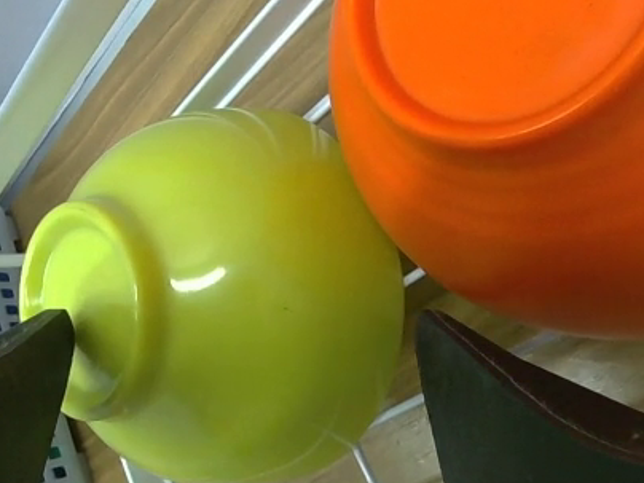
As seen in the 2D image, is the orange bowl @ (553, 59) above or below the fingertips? In the 2D image, the orange bowl @ (553, 59) is above the fingertips.
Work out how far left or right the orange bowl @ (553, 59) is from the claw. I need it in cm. Close to 4.3 cm right.
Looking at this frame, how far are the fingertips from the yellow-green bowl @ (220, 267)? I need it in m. Something like 0.022 m.
